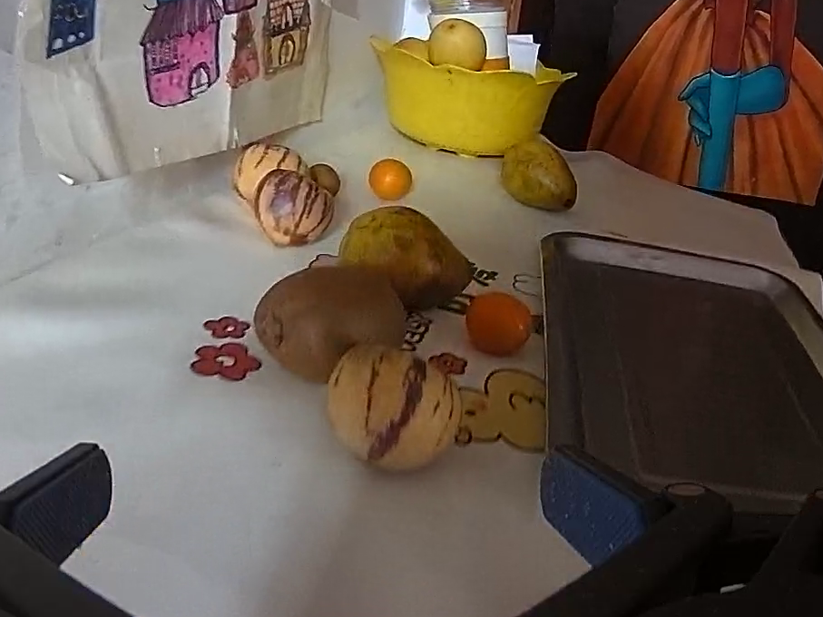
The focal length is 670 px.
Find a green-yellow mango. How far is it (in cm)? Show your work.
Pixel: (404, 255)
Edge pixels: (354, 220), (461, 291)
Apparent size = √((461 - 354)² + (291 - 220)²) = 128 px
Real size ≈ 6.8 cm
Depth = focal length · real size / apparent size = 670 · 6.8 / 128 = 35.6 cm
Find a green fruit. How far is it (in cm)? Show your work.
Pixel: (538, 176)
Edge pixels: (517, 143), (555, 212)
Apparent size = √((555 - 517)² + (212 - 143)²) = 79 px
Real size ≈ 6.5 cm
Depth = focal length · real size / apparent size = 670 · 6.5 / 79 = 55.1 cm
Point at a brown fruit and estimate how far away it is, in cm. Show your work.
Pixel: (327, 323)
Edge pixels: (265, 348), (394, 288)
Apparent size = √((394 - 265)² + (348 - 288)²) = 142 px
Real size ≈ 5.9 cm
Depth = focal length · real size / apparent size = 670 · 5.9 / 142 = 27.8 cm
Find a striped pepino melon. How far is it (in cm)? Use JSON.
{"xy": [393, 405], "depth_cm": 21.8}
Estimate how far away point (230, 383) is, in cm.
27.9
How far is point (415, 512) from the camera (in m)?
0.222
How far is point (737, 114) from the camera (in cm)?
98.5
